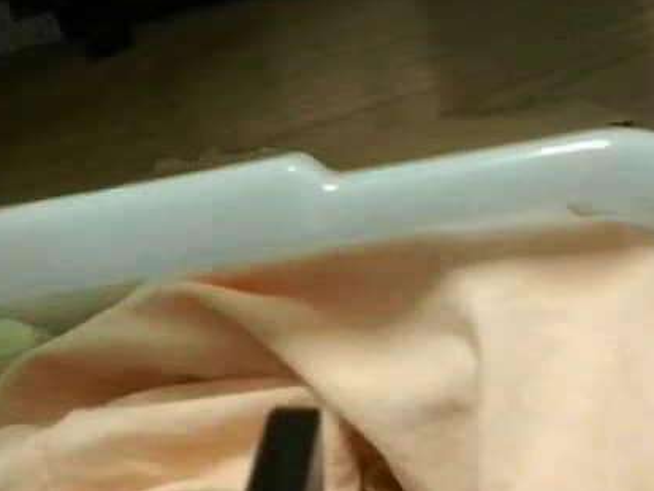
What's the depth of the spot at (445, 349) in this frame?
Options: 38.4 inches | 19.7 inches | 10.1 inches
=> 10.1 inches
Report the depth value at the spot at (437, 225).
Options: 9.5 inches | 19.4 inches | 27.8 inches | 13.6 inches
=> 9.5 inches
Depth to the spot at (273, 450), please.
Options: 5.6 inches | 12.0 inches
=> 5.6 inches
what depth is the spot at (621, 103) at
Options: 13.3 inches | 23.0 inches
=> 23.0 inches
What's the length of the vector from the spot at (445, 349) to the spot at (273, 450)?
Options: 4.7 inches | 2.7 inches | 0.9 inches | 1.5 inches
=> 4.7 inches
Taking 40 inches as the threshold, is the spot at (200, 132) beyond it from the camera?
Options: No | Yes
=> No
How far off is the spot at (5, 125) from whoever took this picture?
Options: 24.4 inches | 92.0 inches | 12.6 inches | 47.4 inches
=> 24.4 inches
